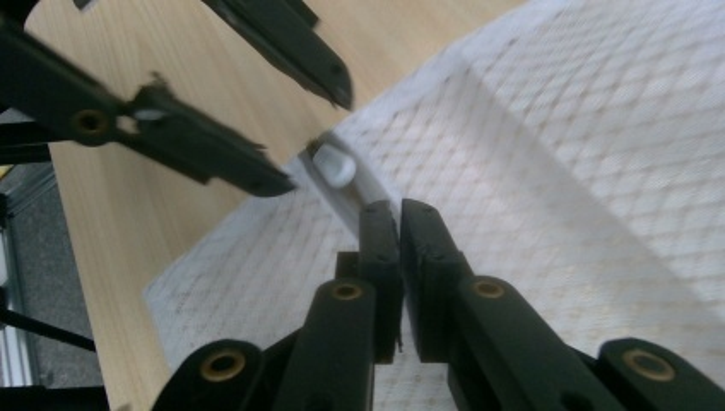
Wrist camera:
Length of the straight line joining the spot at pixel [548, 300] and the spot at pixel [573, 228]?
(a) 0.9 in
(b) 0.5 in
a
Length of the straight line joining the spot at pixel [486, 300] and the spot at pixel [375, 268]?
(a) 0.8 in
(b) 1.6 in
a
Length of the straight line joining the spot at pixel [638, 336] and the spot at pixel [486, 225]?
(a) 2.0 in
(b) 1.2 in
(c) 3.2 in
a
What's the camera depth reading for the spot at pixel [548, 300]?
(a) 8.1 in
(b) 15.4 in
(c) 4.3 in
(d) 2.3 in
c
